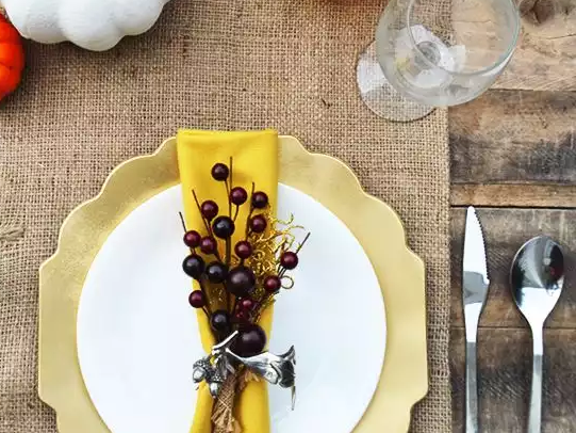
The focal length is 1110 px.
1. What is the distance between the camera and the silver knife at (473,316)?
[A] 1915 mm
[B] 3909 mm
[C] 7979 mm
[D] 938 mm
D
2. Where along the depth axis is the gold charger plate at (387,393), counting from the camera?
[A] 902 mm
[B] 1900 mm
A
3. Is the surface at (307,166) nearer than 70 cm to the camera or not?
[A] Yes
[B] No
B
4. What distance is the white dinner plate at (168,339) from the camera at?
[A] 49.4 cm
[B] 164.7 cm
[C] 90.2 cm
C
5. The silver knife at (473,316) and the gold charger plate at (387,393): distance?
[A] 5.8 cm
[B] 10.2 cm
B
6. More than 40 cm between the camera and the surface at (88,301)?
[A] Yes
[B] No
A
